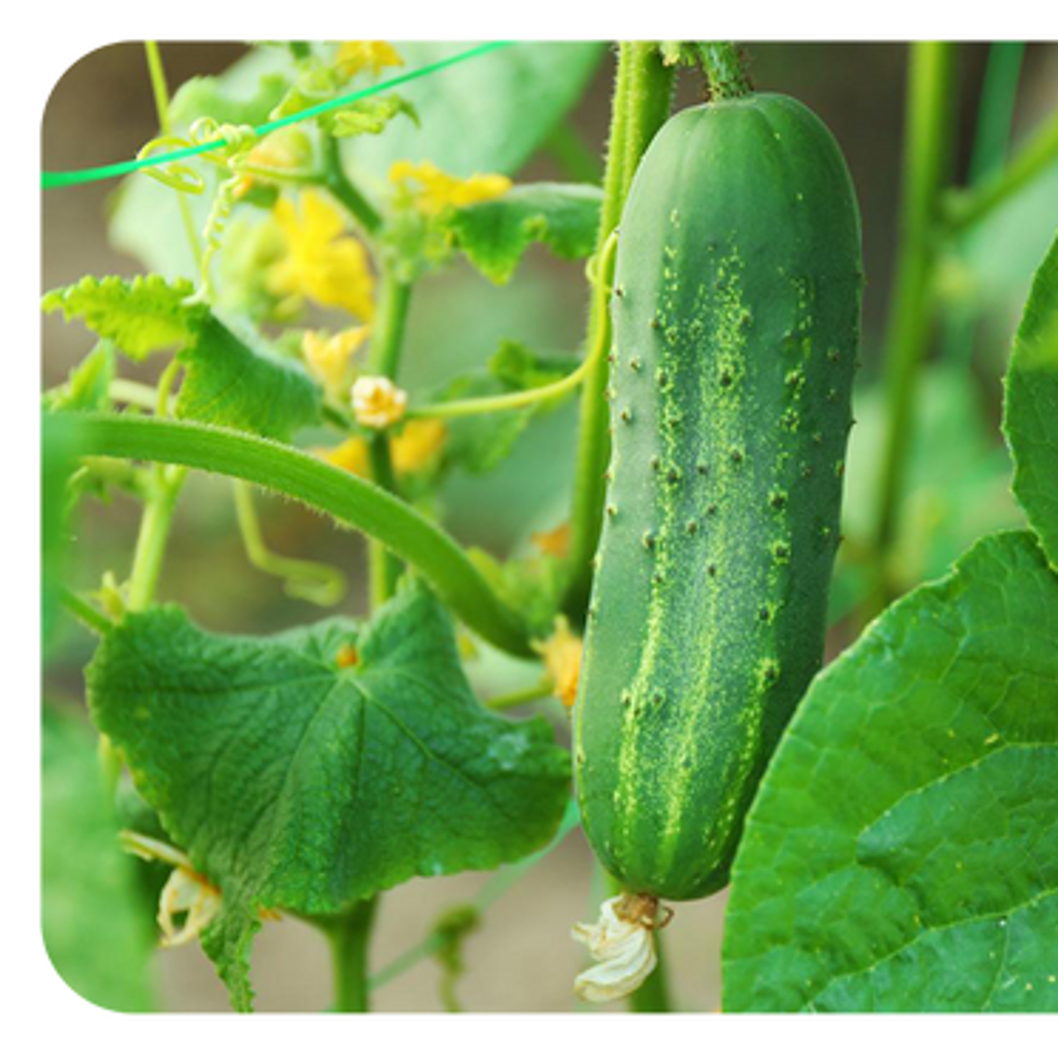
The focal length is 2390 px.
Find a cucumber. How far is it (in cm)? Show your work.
Pixel: (718, 482)
Edge pixels: (661, 897), (763, 95)
Span in the image = sqrt((763 - 661)^2 + (897 - 95)^2) = 808 px
Actual span: about 12.8 cm
Depth = focal length * actual span / span in the image = 2390 * 12.8 / 808 = 37.9 cm
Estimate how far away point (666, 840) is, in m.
0.38
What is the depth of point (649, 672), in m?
0.38
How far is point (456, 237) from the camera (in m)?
0.45
